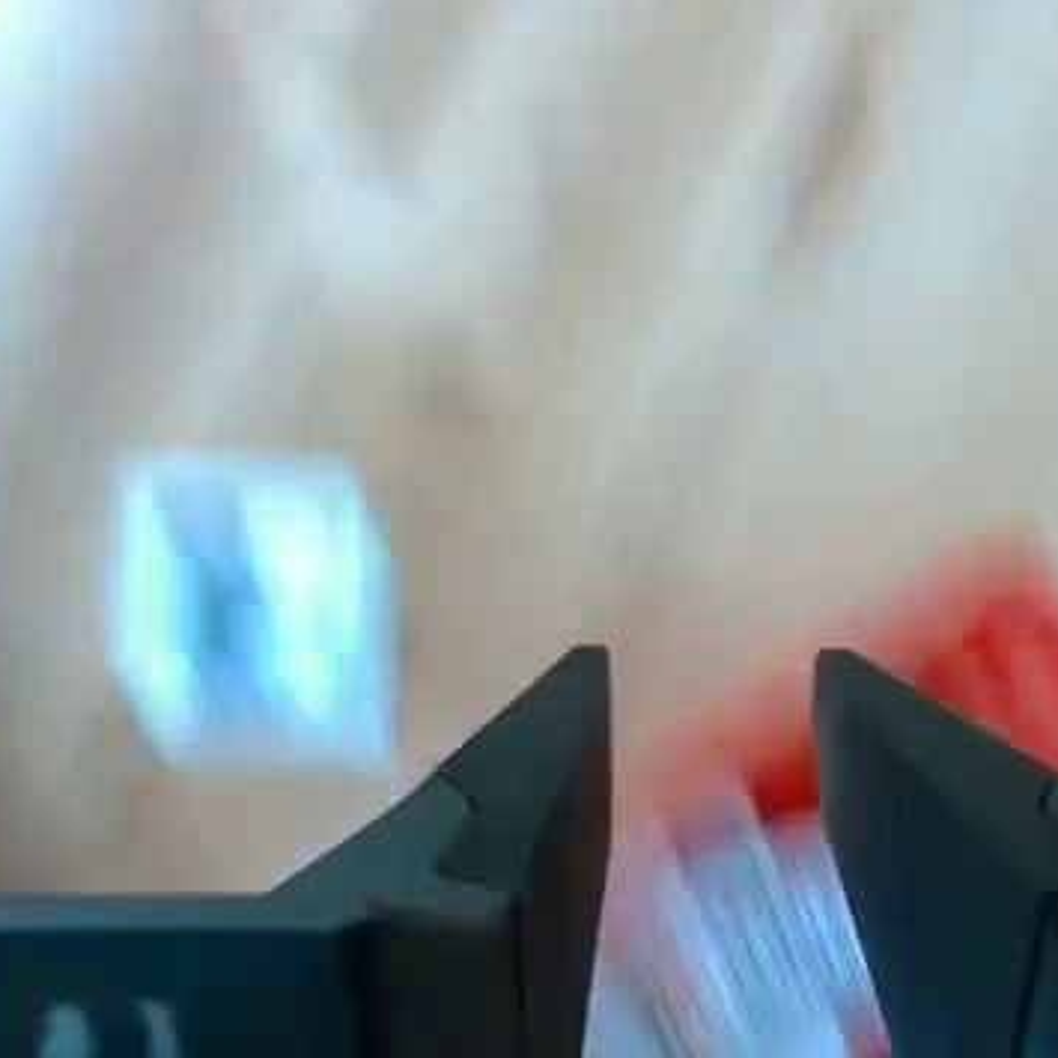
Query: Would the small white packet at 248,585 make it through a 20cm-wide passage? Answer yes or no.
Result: Yes.
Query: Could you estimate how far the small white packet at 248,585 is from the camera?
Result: 21.5cm.
